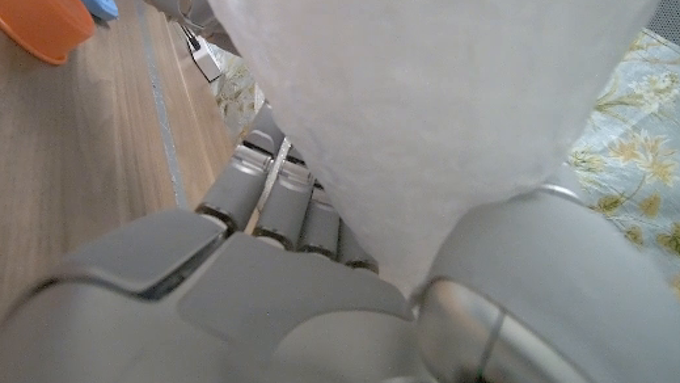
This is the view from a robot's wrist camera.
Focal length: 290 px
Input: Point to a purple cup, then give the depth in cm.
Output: I can't see the purple cup here.
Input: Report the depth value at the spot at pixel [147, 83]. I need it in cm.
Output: 40.1 cm
